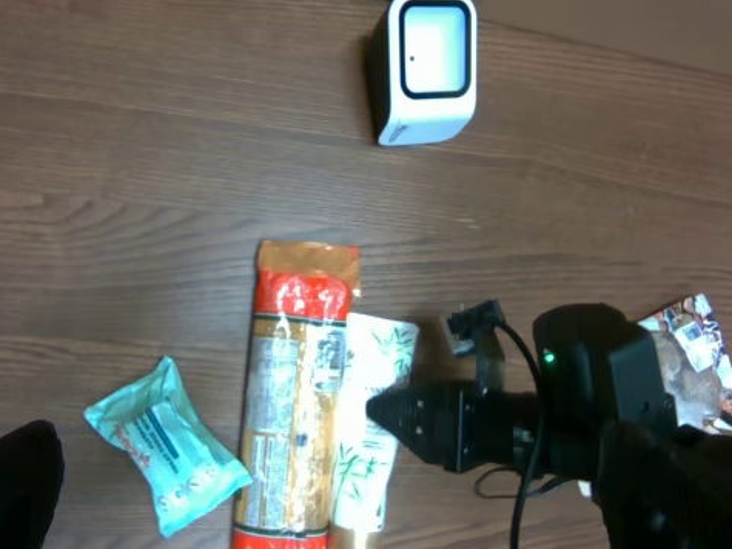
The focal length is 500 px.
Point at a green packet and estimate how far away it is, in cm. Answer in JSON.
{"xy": [147, 420], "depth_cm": 40.4}
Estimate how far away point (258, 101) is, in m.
0.494
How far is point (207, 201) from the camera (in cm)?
47.2
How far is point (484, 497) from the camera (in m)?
0.505
